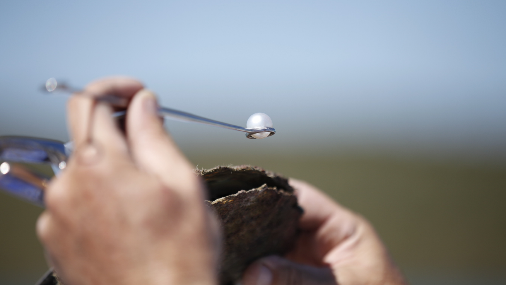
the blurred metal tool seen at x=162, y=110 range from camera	26.9 centimeters
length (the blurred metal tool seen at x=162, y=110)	14.5 centimeters
